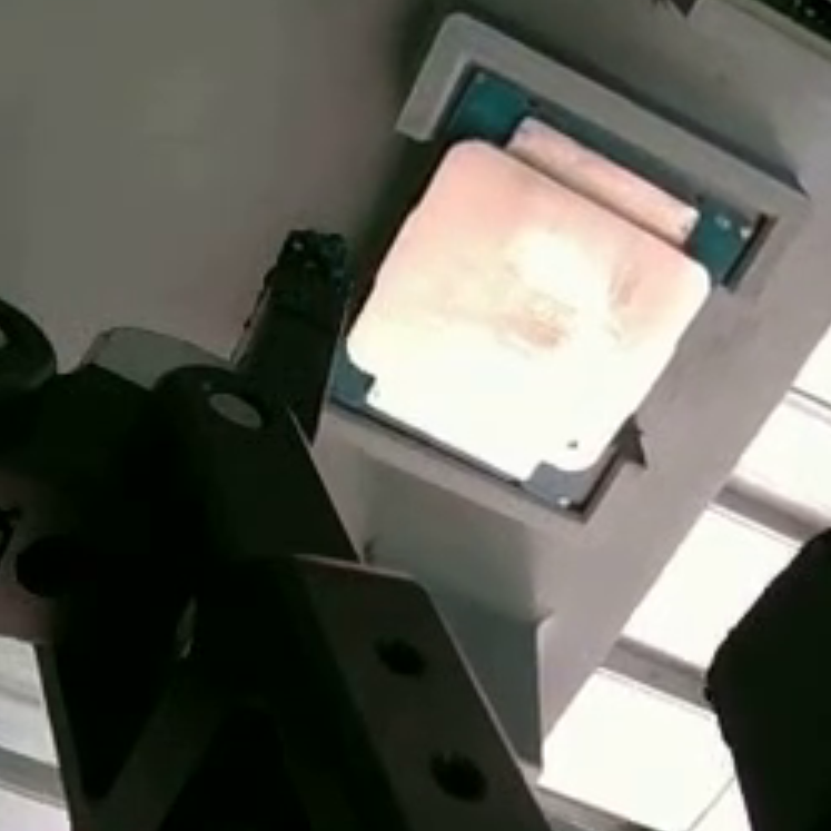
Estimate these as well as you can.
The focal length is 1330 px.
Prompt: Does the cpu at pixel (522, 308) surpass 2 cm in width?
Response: Yes

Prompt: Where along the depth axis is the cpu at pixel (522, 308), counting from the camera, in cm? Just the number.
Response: 19.1

